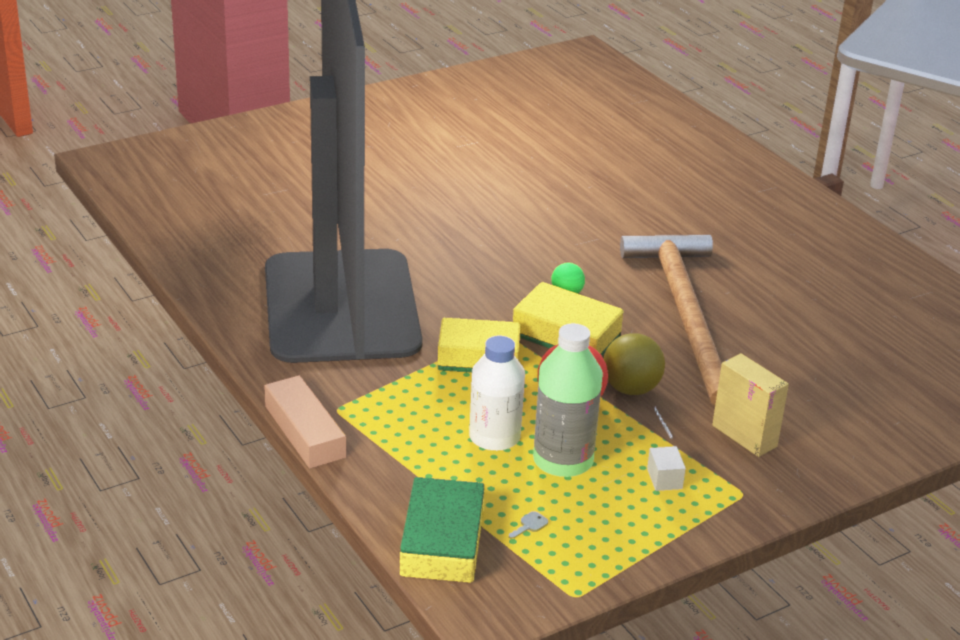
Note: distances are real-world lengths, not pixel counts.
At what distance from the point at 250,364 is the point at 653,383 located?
43.9 cm

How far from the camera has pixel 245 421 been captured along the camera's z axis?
9.003 feet

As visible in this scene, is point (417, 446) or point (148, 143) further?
point (148, 143)

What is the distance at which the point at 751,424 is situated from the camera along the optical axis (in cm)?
167.3

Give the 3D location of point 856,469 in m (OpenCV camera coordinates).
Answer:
(0.387, 0.154, 1.672)

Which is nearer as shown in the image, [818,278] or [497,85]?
[818,278]

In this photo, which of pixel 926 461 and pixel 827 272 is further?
pixel 827 272

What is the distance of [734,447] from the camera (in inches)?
66.69

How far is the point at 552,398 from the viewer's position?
5.231 feet

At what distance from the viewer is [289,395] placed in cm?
168.5

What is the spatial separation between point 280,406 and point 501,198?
553 mm

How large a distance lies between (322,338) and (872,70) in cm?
153.9

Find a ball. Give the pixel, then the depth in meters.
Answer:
(568, 278), 1.894 meters

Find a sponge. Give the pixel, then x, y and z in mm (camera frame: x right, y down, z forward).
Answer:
[564, 309], at (95, -12, 1831)

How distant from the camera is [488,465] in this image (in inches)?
65.02

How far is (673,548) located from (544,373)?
0.689ft

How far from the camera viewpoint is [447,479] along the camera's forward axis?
1.57 m

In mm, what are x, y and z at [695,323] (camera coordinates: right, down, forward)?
(244, 4, 1839)

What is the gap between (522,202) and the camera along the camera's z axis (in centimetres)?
210.2
